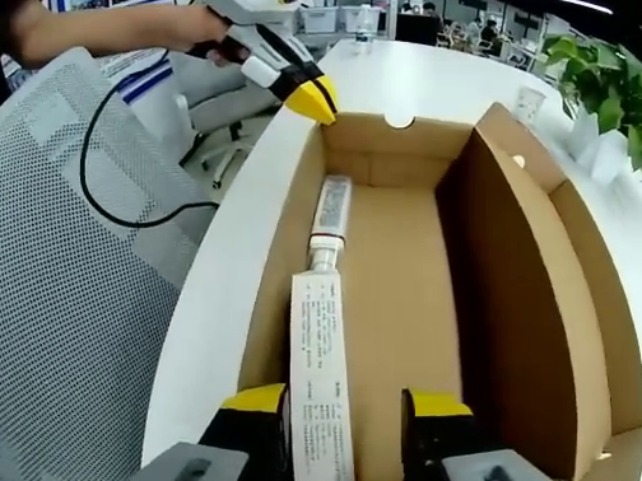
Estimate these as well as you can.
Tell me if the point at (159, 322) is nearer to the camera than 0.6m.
Yes.
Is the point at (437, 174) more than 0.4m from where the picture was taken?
No.
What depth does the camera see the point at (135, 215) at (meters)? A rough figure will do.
Around 0.21m.
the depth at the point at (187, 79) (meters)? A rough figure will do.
Around 1.31m.
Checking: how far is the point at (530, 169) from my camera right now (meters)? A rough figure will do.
Around 0.23m.
